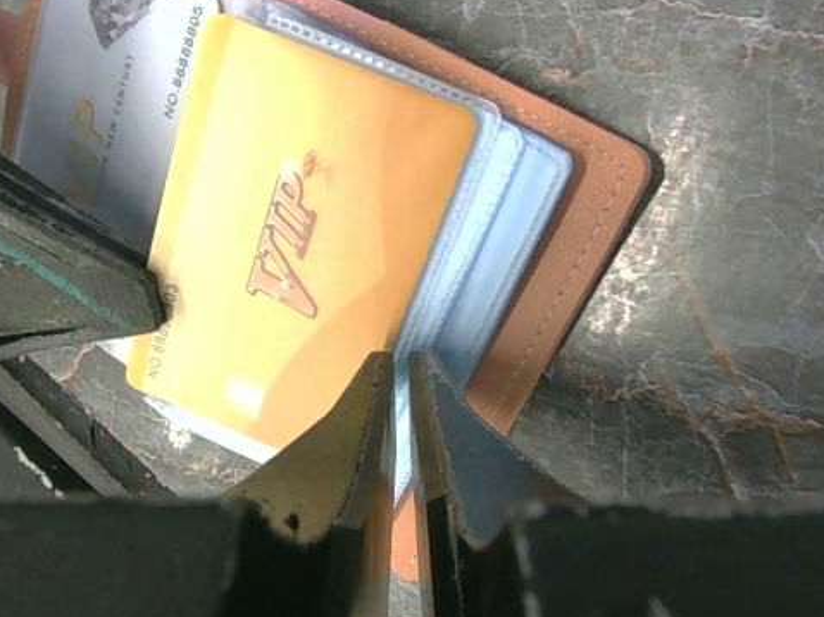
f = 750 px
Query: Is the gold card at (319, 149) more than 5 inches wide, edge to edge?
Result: no
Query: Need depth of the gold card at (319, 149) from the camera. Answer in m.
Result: approx. 0.141 meters
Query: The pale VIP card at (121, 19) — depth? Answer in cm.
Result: approx. 16.8 centimeters
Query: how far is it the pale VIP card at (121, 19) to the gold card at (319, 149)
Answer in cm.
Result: approx. 6.6 centimeters
